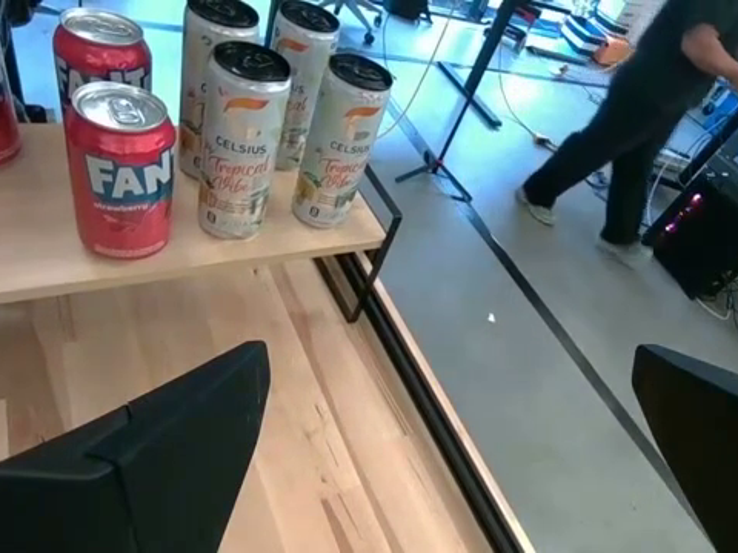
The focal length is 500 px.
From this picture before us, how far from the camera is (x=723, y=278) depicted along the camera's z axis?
2.400 metres

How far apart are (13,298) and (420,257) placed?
5.861 feet

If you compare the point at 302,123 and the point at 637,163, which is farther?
the point at 637,163

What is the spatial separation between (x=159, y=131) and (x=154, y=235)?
9.1cm

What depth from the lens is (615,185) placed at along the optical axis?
2.331m

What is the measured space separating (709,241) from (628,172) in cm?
64.6

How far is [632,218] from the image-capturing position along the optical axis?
2.412 m

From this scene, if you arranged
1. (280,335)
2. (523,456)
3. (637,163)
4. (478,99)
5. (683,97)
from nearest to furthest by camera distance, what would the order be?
1. (280,335)
2. (523,456)
3. (683,97)
4. (637,163)
5. (478,99)

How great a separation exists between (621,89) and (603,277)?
92.9 centimetres

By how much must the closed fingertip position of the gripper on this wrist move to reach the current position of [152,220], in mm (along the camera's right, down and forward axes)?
(-179, -60, 275)

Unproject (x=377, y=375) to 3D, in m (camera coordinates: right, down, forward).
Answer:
(0.011, 0.115, 0.581)

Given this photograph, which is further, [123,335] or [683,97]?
[683,97]

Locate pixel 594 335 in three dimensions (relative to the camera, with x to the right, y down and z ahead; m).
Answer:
(0.980, 0.257, 2.080)

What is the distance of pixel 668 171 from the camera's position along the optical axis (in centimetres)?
324.9

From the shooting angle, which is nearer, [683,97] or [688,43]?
[688,43]

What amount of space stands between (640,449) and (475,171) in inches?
63.89

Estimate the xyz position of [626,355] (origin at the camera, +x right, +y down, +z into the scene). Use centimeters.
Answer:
(111.1, 34.2, 204.6)

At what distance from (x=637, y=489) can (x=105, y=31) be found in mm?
1883

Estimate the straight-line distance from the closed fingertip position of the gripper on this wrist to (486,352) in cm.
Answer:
179.6

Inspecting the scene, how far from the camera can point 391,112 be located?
286.3 cm

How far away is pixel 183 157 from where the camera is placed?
1.568 feet

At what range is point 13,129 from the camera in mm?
430

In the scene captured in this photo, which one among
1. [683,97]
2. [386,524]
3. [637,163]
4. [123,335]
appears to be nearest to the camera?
[386,524]

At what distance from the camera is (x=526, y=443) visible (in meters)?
1.615

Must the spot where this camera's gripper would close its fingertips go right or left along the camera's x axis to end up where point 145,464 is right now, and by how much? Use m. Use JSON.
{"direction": "left", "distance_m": 0.050}

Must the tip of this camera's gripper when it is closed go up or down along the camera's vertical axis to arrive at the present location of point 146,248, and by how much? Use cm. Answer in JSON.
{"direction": "up", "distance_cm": 4.1}

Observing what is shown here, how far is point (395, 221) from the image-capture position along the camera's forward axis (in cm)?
51.2
